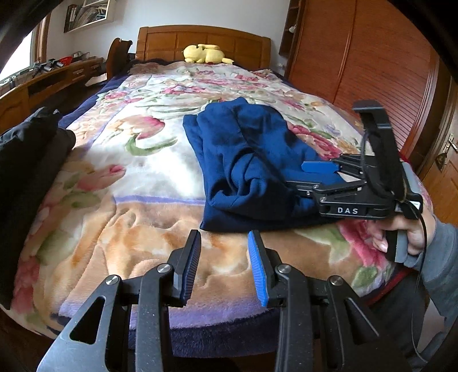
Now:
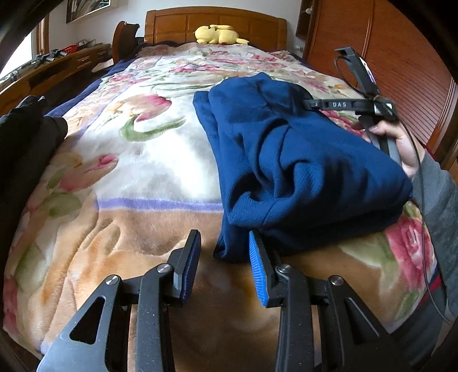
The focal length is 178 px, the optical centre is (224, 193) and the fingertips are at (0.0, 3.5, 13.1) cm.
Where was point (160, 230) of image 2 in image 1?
[164, 214]
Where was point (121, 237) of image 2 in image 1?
[137, 218]
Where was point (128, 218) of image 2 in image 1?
[141, 207]
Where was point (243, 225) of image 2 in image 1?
[218, 207]
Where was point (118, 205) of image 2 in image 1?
[132, 199]
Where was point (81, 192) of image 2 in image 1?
[99, 191]
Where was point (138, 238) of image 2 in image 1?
[149, 219]
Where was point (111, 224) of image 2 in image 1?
[128, 211]
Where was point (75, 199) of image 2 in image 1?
[95, 196]
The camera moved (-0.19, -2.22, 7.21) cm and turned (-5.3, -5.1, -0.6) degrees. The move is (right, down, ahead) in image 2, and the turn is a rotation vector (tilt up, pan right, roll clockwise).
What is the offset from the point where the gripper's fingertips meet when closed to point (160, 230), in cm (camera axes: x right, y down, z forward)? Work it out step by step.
Same point in image 1: (164, 214)
Lens distortion: small
Corrected for the turn = (164, 214) rotated by (5.3, 5.1, 0.6) degrees = (181, 197)
Shift in y = 197 - 230 = -33 px
Pixels from centre = 197 - 193 = 4 px
Depth = (focal length * move down - pixels from centre * move ahead) / shift = (178 * (-2.22) - 4 * 7.21) / (-33) = (-395.16 - 28.84) / (-33) = -424 / (-33) = 12.8 cm
Right of the camera: about -4.9 cm
Down from the camera: about 2.8 cm
From the fingertips = (right, down, depth) - fingertips = (-4.9, 2.8, 12.8) - (0.0, 3.5, 13.1) = (-4.9, -0.7, -0.3) cm
Is that point where the fingertips would close? maybe
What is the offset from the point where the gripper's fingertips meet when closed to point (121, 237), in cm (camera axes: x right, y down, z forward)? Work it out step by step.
Same point in image 1: (137, 218)
Lens distortion: large, but it mostly cancels out here
Corrected for the turn = (137, 218) rotated by (5.3, 5.1, 0.6) degrees = (156, 200)
Shift in y = 200 - 237 = -37 px
Pixels from centre = 200 - 193 = 7 px
Depth = (focal length * move down - pixels from centre * move ahead) / shift = (178 * (-2.22) - 7 * 7.21) / (-37) = (-395.16 - 50.47) / (-37) = -445.63 / (-37) = 12.0 cm
Right of the camera: about -8.1 cm
Down from the camera: about 3.5 cm
From the fingertips = (right, down, depth) - fingertips = (-8.1, 3.5, 12.0) - (0.0, 3.5, 13.1) = (-8.1, 0.0, -1.1) cm
Is that point where the fingertips would close? no
